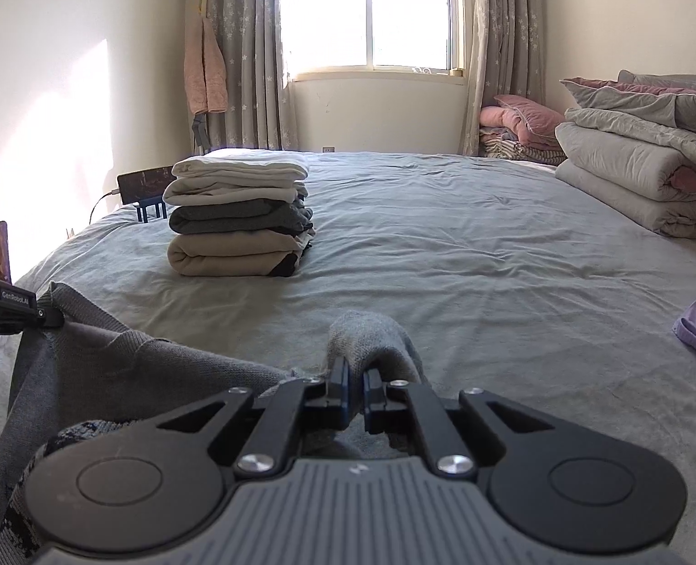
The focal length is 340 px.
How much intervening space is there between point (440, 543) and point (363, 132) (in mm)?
2519

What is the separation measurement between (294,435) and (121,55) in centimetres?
216.0

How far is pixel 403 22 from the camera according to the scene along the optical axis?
77.94 inches

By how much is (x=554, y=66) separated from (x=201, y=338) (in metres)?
2.79

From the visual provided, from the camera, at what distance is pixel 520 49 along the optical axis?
1814 millimetres

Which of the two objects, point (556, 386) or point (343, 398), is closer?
point (343, 398)

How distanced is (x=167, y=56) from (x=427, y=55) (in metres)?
1.91

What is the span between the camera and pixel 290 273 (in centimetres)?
43.7

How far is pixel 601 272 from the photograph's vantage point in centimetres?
43.9

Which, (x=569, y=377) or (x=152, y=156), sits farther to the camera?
(x=152, y=156)

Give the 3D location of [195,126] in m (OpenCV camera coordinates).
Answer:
(-1.068, -1.084, 2.012)

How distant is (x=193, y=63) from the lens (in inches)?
67.29

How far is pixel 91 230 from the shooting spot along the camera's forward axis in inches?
23.96

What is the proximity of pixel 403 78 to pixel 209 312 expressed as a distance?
234.7cm

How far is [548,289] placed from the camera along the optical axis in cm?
39.4

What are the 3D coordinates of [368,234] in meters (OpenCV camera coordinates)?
(0.033, -0.079, 0.549)

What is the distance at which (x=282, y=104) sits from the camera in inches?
81.53

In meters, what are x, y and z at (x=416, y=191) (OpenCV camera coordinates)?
(0.170, -0.229, 0.817)

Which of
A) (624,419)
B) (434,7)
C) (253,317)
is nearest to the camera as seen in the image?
(624,419)

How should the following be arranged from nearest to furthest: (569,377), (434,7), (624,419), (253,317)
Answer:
(624,419) < (569,377) < (253,317) < (434,7)

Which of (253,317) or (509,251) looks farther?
(509,251)

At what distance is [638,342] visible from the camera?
0.28 metres

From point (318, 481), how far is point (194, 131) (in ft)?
8.21
